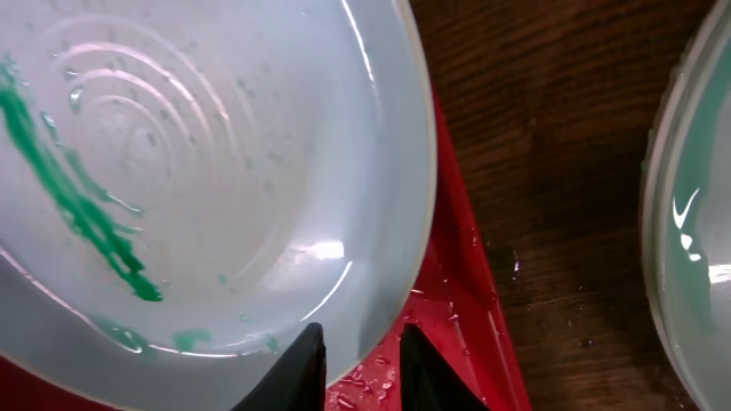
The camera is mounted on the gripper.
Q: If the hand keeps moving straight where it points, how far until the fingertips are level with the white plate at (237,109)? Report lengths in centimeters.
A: Approx. 3.9 cm
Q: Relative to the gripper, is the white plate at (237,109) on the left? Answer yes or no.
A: Yes
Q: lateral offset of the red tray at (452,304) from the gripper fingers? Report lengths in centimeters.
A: Right 2.9 cm
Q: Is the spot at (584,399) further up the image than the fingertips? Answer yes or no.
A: No
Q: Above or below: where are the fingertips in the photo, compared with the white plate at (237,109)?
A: Below
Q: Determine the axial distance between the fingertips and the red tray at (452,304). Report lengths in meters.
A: Approx. 0.023 m
